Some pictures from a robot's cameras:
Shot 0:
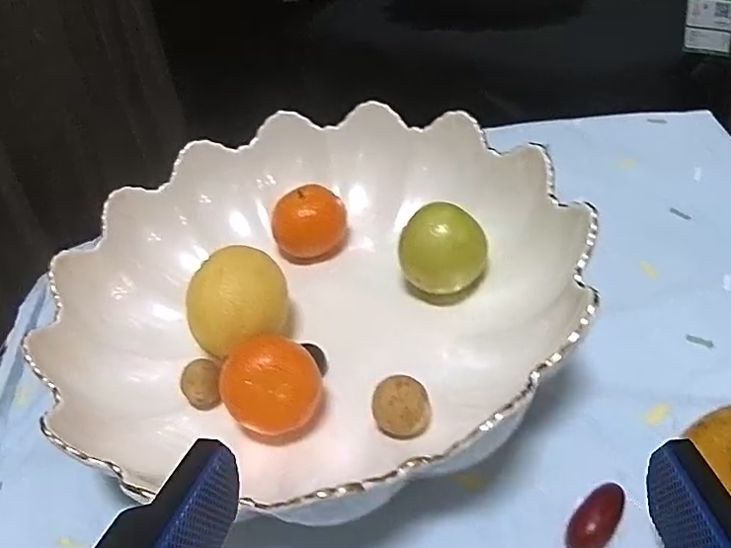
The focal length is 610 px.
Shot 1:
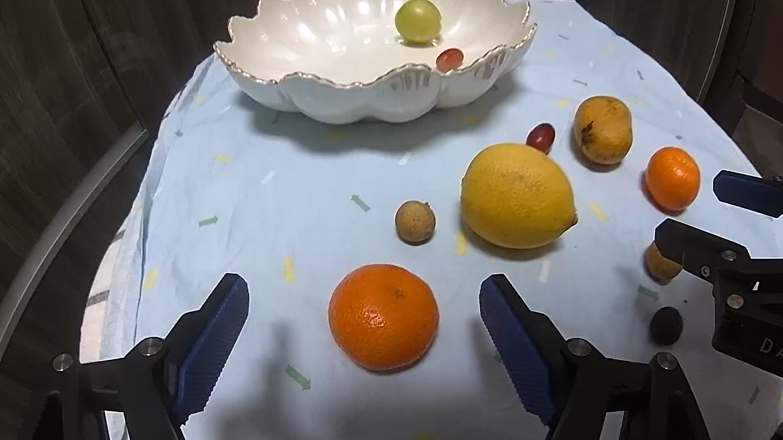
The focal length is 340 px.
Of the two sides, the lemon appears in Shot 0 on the left.
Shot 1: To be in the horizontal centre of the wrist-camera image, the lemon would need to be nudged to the left.
